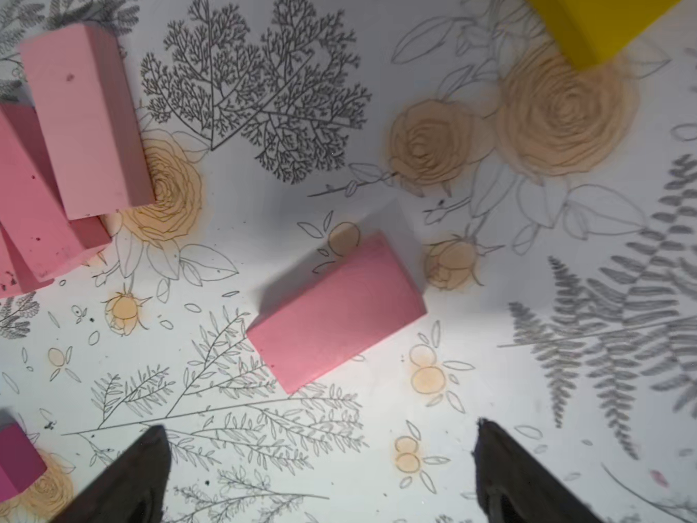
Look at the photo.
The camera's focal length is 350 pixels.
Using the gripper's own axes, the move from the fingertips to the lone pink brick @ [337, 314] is 0.006 meters right, 0.012 meters up and 0.037 meters forward.
